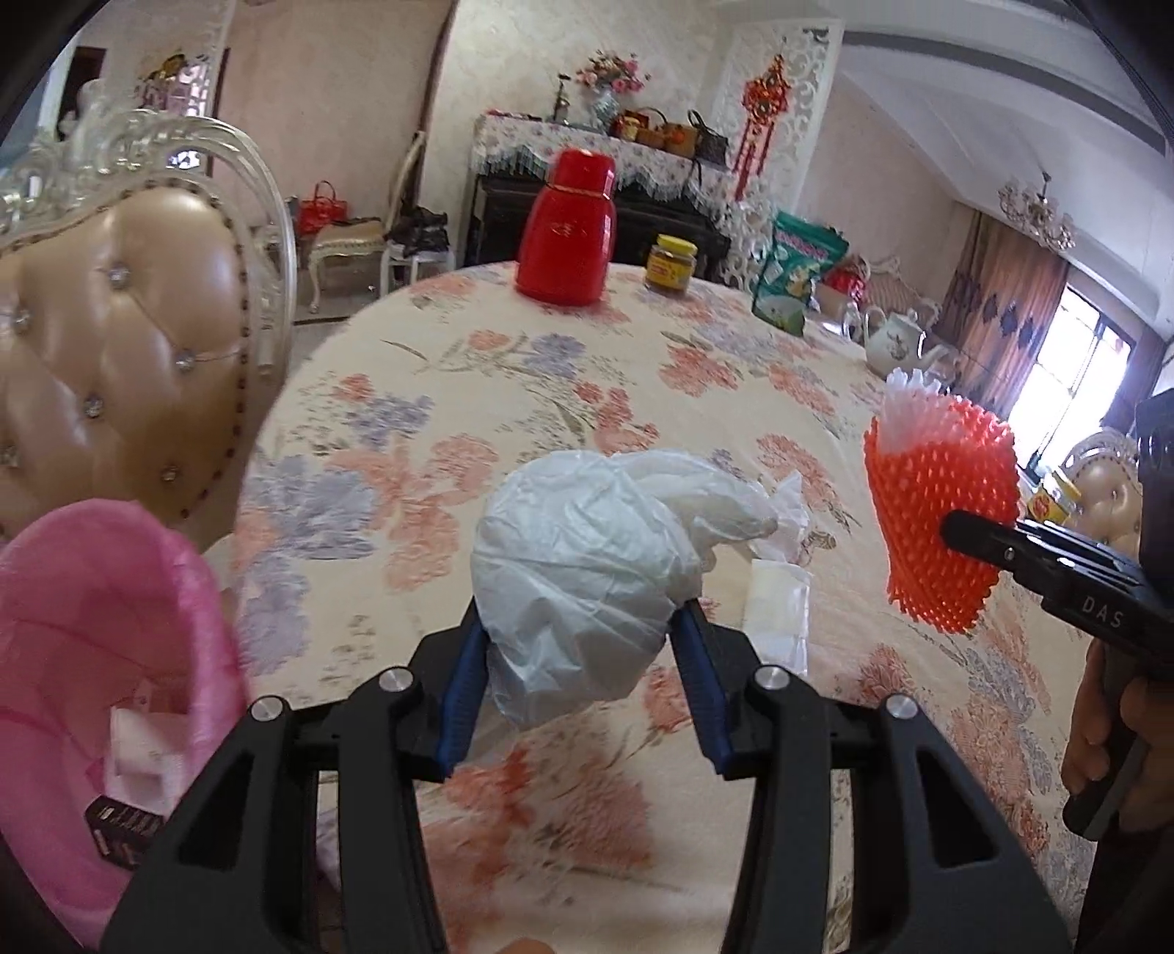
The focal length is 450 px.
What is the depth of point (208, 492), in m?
0.41
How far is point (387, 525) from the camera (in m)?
0.25
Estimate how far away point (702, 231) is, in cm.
233.6
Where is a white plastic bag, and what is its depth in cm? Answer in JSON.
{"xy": [588, 548], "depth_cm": 10.2}
